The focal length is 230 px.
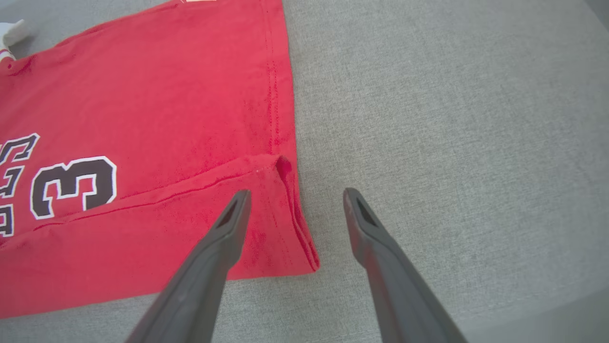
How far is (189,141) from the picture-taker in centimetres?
17.5

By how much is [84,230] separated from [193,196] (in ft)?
0.314

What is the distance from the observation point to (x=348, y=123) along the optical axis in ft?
0.544

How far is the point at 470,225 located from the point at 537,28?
16.9cm

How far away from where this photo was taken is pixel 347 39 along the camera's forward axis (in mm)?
180

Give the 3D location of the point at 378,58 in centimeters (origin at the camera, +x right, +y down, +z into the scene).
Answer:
(5.5, -9.9, 17.4)

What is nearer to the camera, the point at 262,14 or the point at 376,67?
the point at 376,67

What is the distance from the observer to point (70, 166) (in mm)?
182

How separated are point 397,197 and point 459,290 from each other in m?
0.071

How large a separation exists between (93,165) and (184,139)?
0.258 feet

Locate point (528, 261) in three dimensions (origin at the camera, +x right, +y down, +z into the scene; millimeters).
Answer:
(145, 46, 146)

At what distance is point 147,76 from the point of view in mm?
191

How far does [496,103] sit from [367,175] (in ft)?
0.346

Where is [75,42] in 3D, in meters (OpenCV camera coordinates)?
(-0.223, -0.143, 0.212)

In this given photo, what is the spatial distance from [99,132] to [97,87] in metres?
0.045

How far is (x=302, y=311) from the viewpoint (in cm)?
15.6

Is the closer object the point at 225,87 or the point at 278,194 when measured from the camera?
the point at 278,194

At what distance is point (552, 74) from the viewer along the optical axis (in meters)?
0.161

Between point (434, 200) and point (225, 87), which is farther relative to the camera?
point (225, 87)

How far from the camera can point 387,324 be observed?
0.065m

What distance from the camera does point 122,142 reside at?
180mm
